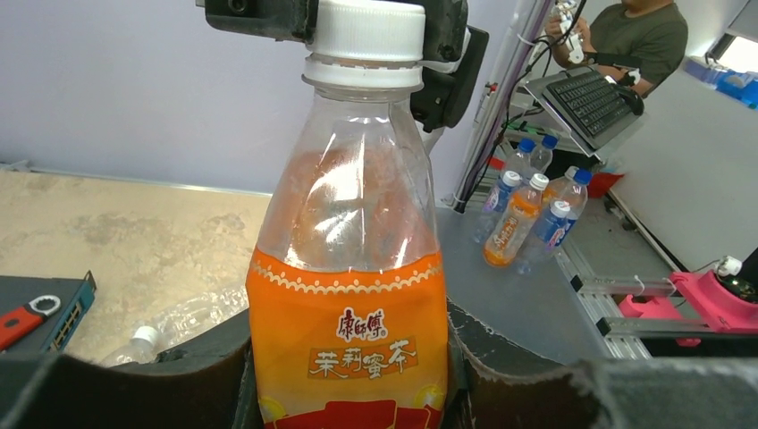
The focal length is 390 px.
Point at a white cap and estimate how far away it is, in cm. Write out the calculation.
Pixel: (369, 30)
Edge pixels: (314, 40), (422, 47)
Span in the image = √((422 - 314)² + (47 - 40)²) = 108 px
Real span ≈ 2.5 cm
Distance from the camera = focal length · real span / span in the image = 390 · 2.5 / 108 = 9.0 cm
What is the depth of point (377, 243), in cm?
8.3
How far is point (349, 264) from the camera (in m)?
0.080
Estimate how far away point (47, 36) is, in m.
0.666
